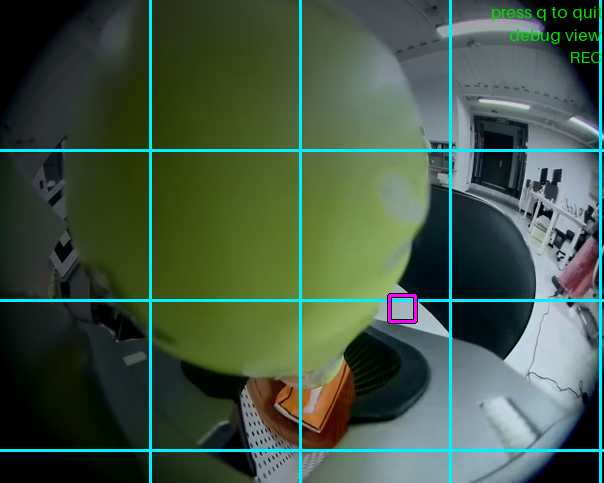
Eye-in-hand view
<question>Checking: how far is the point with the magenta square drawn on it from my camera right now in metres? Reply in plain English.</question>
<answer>About 0.205 meters from the camera.</answer>
